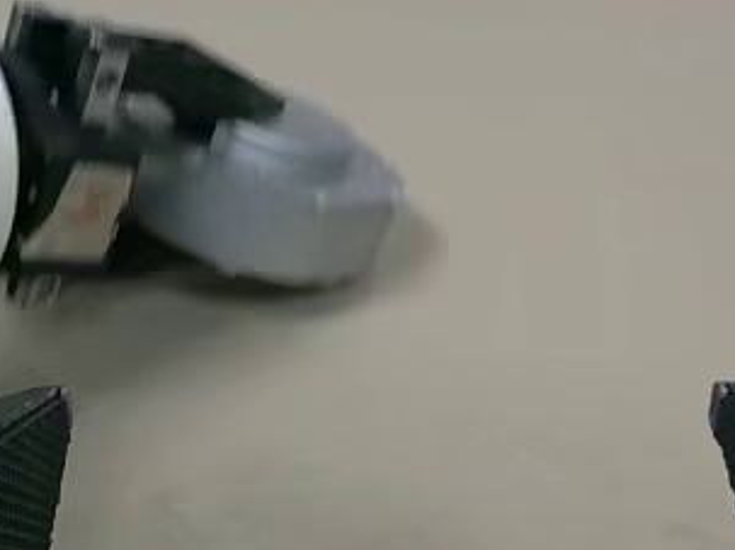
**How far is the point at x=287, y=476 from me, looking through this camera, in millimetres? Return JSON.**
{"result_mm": 214}

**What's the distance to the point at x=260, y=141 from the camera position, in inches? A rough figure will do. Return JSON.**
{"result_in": 10}

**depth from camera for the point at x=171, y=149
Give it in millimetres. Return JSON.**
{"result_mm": 246}

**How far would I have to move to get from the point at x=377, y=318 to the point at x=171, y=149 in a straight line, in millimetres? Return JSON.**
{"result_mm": 73}

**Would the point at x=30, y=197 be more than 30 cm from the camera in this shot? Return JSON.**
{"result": false}

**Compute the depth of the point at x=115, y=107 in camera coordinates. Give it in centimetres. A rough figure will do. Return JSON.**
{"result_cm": 23}

